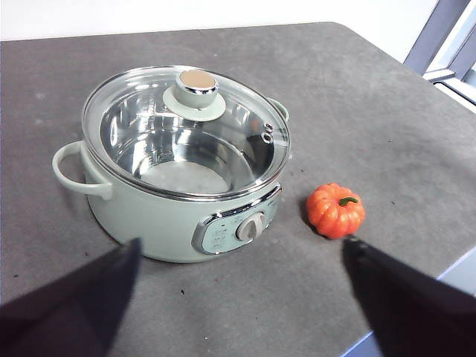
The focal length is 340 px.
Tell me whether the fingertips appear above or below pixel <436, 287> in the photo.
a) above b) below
a
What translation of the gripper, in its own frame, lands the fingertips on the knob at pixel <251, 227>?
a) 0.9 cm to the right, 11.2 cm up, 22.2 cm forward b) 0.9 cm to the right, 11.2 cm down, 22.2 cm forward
b
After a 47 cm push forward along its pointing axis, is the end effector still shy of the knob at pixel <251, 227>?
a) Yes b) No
b
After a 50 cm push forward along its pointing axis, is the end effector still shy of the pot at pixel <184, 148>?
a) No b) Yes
a
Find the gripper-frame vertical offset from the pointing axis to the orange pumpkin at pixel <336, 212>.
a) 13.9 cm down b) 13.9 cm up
a
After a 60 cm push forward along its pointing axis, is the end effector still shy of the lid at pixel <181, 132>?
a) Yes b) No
b
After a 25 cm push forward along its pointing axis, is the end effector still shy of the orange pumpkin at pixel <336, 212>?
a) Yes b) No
a
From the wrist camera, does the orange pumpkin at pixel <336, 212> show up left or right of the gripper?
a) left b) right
b
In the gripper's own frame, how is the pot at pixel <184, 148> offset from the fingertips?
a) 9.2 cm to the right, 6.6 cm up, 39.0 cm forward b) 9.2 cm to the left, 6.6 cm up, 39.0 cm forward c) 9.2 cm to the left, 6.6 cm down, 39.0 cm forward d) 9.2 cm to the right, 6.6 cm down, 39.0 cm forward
c
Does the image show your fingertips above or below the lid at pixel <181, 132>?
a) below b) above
a
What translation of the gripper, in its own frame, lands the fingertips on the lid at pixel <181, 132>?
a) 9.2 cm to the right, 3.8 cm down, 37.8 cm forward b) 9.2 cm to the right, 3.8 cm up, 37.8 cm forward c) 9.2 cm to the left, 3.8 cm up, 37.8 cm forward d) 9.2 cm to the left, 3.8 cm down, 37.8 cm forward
d
